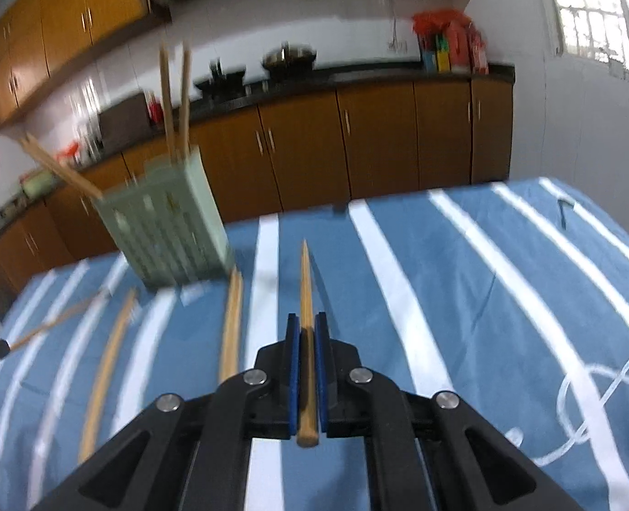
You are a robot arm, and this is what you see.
How far does the camera sit from point (x=140, y=133), in metres? A rough figure will do.
About 1.4 metres.

Measure how much further back point (x=399, y=61) is relative to point (x=235, y=84). Measure in metres. A rough figure will do.
About 0.3 metres.

What's the distance to point (x=177, y=60) from the camera position, in metres? A rough figure will do.
About 1.4 metres.

how far behind point (x=492, y=359), depth-wise, is point (x=408, y=219), in metres? A rough figure will do.
About 0.2 metres.

Work out how far point (x=492, y=359) is from point (x=281, y=491). Measure in metres. A rough figure will do.
About 0.2 metres.

